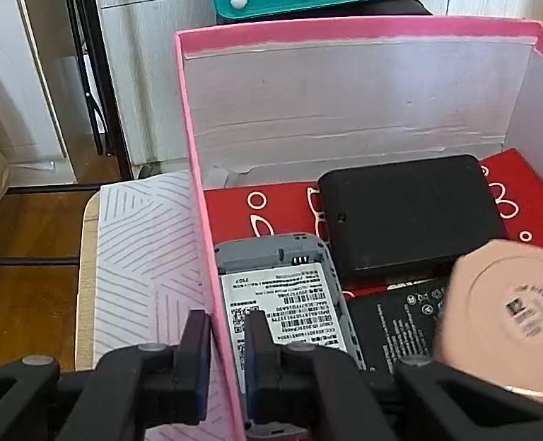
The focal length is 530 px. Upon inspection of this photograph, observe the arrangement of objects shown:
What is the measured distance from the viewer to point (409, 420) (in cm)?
8.1

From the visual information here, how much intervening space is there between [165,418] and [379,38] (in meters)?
0.213

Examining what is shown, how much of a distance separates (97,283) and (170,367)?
6.88 inches

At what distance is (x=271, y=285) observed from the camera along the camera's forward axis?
0.242 metres

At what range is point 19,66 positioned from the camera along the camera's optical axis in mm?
1017

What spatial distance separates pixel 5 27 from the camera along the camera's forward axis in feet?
3.093

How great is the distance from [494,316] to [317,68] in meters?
0.144

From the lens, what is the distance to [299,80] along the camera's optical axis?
0.255 meters

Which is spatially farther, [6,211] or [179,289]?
[6,211]

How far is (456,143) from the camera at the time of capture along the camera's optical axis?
305 mm

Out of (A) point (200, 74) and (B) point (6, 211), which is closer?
(A) point (200, 74)

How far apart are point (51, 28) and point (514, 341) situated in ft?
3.747

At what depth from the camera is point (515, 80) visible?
0.922ft

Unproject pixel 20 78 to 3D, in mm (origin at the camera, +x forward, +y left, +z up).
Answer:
(1035, 548, 313)

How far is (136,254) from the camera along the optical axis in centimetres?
27.4

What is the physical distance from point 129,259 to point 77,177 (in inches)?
41.41

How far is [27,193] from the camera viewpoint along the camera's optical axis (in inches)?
47.80

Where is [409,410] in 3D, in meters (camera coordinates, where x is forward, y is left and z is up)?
(0.082, -0.023, -0.032)

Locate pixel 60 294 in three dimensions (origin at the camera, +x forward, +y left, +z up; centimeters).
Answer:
(103.1, 43.8, -15.8)

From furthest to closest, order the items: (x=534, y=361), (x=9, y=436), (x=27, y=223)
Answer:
(x=27, y=223), (x=534, y=361), (x=9, y=436)

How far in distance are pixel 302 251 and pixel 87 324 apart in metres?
0.112

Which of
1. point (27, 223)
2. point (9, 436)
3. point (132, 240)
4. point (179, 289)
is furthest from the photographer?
point (27, 223)

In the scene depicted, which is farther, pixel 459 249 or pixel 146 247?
pixel 146 247
